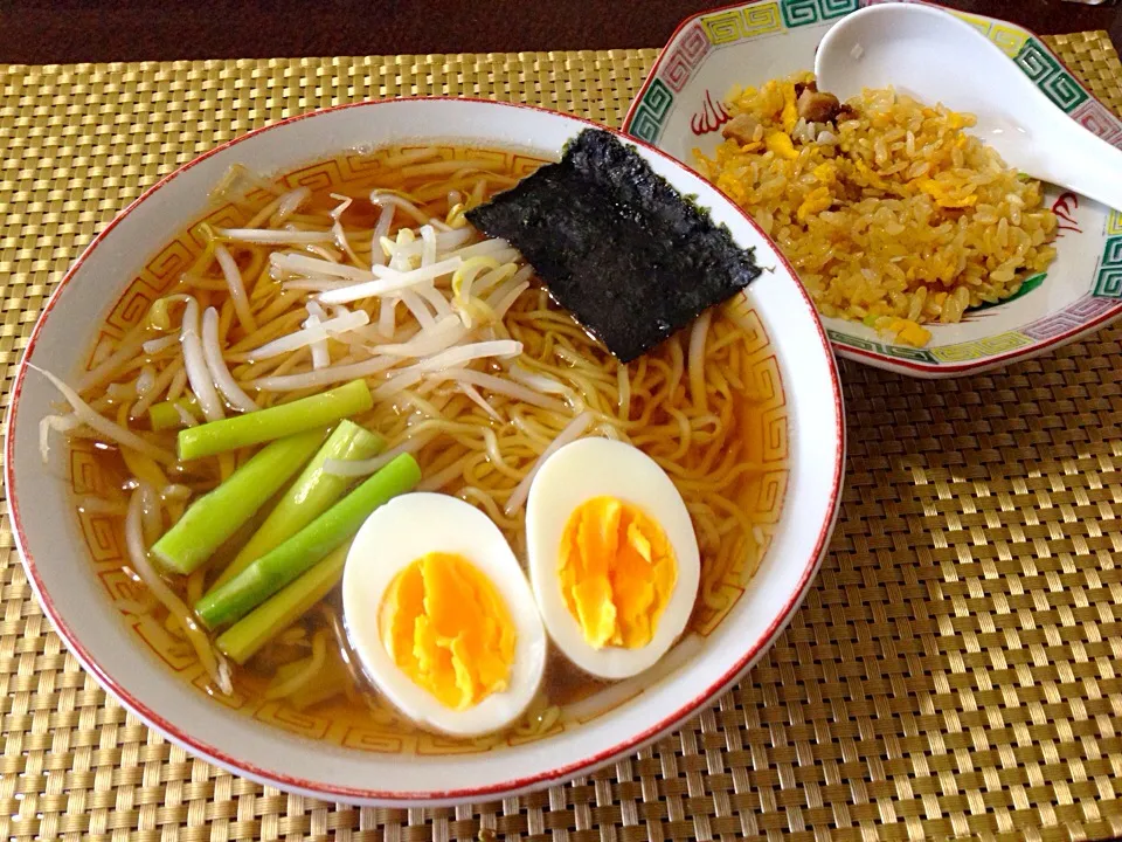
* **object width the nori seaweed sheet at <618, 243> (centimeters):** 4.5
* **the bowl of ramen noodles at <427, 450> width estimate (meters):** 0.207
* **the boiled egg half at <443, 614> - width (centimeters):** 4.0
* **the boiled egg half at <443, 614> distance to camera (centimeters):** 23.0
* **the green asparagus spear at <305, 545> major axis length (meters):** 0.062
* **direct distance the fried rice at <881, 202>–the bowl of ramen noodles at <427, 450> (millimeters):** 150
